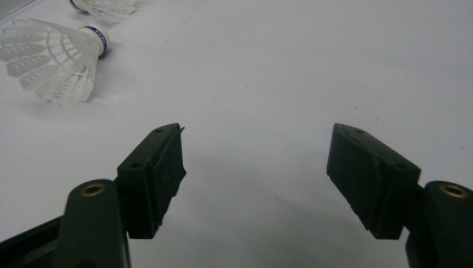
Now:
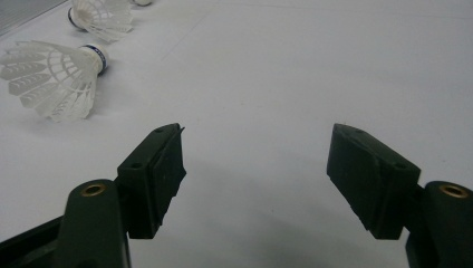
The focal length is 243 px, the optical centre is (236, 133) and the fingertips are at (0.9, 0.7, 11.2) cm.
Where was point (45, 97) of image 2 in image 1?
[45, 79]
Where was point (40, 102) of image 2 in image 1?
[40, 84]
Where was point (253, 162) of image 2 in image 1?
[256, 154]
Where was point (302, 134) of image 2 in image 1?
[306, 124]
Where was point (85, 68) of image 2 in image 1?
[85, 50]
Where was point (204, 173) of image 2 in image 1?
[205, 166]
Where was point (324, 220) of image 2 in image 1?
[325, 215]
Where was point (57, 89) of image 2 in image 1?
[57, 72]
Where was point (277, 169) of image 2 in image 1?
[279, 162]
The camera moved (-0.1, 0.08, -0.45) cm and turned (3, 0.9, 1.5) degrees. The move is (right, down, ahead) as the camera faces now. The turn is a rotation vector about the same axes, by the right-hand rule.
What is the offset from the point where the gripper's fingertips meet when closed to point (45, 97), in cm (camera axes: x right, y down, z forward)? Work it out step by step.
In image 1: (45, 79)
Lens distortion: small
Corrected for the turn = (45, 79) rotated by (-3, -0.9, -1.5) degrees = (39, 97)
Shift in x = 39 - 45 = -6 px, too small to triangulate
Depth by eye ≈ 19.4 cm
Right of the camera = (x - centre x) × depth / focal length = (45 - 236) × 19.4 / 243 = -15.2 cm
Down from the camera = (y - centre y) × depth / focal length = (97 - 133) × 19.4 / 243 = -2.9 cm
Offset = (right, down, depth) - fingertips = (-15.2, -2.9, 19.4) - (0.9, 0.7, 11.2) = (-16.1, -3.6, 8.2) cm
Would the fingertips close on that exact spot? no
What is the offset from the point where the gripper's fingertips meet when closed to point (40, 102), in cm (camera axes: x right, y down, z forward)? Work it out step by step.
In image 1: (40, 84)
Lens distortion: small
Corrected for the turn = (40, 84) rotated by (-3, -0.9, -1.5) degrees = (34, 102)
Shift in x = 34 - 40 = -6 px, too small to triangulate
Depth by eye ≈ 19.2 cm
Right of the camera = (x - centre x) × depth / focal length = (40 - 236) × 19.2 / 243 = -15.5 cm
Down from the camera = (y - centre y) × depth / focal length = (102 - 133) × 19.2 / 243 = -2.4 cm
Offset = (right, down, depth) - fingertips = (-15.5, -2.4, 19.2) - (0.9, 0.7, 11.2) = (-16.4, -3.1, 8.0) cm
Would the fingertips close on that exact spot? no
